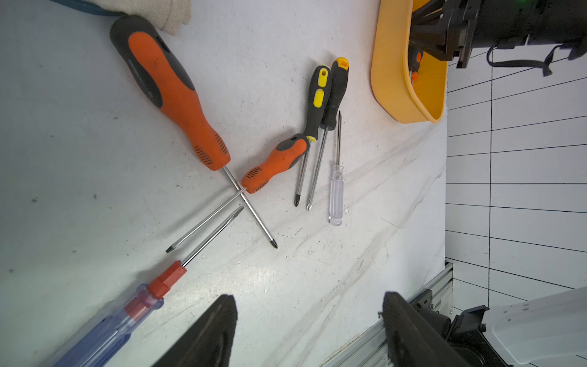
(1) What is the Euclidean distance from the gripper fingertips to the screwdriver at (162,78), in cm? Digits only.
Solution: 14.7
